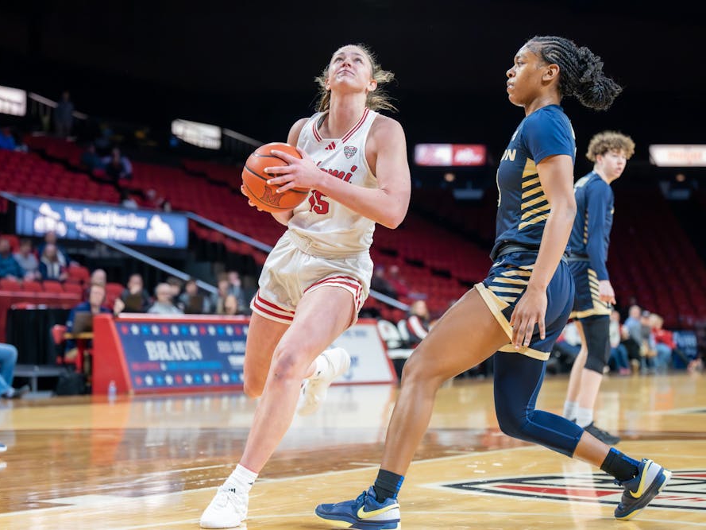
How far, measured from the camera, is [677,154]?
31.4 meters

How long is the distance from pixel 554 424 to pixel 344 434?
3610 millimetres

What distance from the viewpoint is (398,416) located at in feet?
11.7

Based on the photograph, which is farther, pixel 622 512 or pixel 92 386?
pixel 92 386

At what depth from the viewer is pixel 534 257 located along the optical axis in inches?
146

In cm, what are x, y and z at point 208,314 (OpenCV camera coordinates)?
(-214, 73, 1441)

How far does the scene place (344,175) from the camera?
159 inches

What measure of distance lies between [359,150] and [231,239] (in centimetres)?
1755

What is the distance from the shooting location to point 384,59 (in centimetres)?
2731

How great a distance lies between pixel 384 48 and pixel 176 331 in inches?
646

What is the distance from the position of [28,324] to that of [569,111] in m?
19.5

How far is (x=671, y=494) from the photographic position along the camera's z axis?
432 cm

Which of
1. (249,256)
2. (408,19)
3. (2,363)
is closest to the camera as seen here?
(2,363)

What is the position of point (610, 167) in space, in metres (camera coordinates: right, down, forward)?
(1.77, -0.67, 6.70)

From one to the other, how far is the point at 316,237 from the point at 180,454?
2465 millimetres

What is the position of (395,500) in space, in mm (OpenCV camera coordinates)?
(152, 852, 3519)

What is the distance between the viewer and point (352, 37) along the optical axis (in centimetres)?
2677

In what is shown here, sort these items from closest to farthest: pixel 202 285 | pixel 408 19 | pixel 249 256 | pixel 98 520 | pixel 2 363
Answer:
1. pixel 98 520
2. pixel 2 363
3. pixel 202 285
4. pixel 249 256
5. pixel 408 19

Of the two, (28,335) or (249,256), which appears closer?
(28,335)

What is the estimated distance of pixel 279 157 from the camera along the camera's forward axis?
3678 mm

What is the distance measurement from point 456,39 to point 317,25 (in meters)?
4.08

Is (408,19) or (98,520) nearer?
(98,520)

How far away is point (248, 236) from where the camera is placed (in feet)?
73.4
